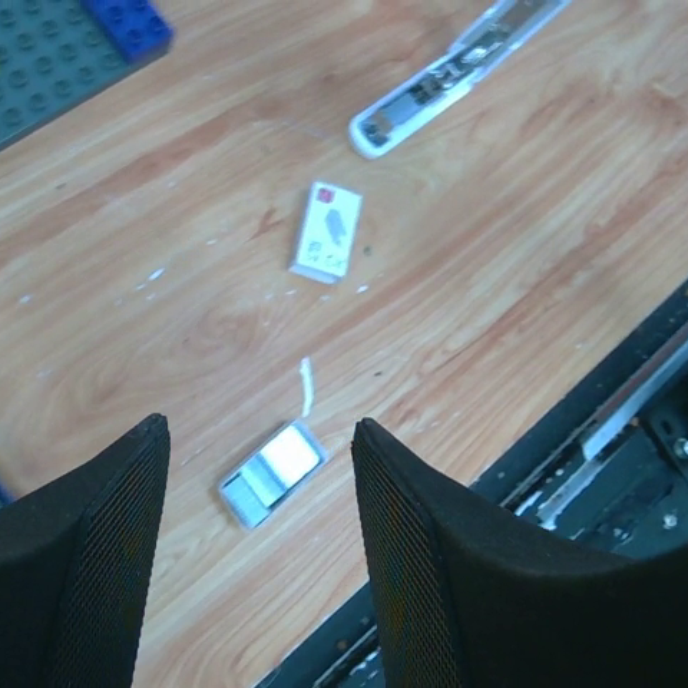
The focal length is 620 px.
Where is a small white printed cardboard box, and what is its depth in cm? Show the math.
Location: (333, 208)
Opposite edges: (315, 280), (340, 187)
Apparent span = sqrt((340 - 315)^2 + (280 - 187)^2) = 96 px
Physical span ≈ 5.8 cm
Depth = focal length * physical span / apparent span = 620 * 5.8 / 96 = 37.5 cm
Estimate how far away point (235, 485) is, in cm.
32.8
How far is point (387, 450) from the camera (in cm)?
11.7
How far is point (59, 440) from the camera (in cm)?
31.7
